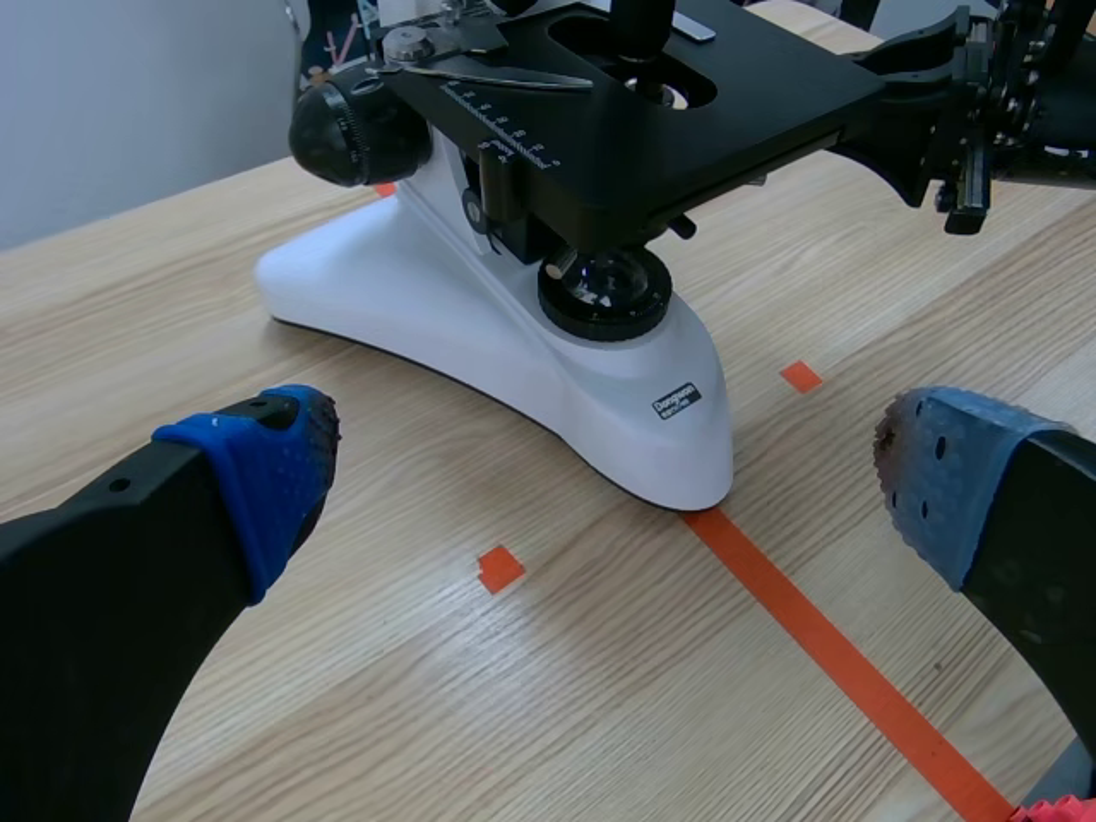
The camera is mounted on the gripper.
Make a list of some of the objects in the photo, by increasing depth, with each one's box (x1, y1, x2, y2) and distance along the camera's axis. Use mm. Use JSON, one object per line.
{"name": "orange tape strip", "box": [683, 510, 1014, 822], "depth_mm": 268}
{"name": "orange tape strip", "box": [480, 546, 524, 594], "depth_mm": 323}
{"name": "orange tape strip", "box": [781, 361, 822, 394], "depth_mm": 403}

